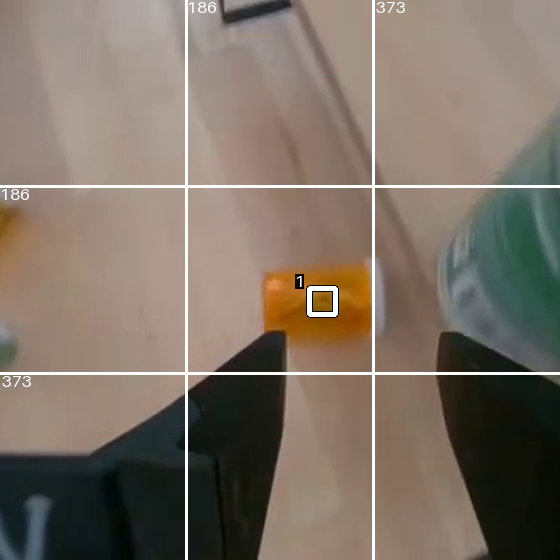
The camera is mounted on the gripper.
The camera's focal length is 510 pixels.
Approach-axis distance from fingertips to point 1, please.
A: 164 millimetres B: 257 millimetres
A
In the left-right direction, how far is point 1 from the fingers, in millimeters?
left: 6 millimetres
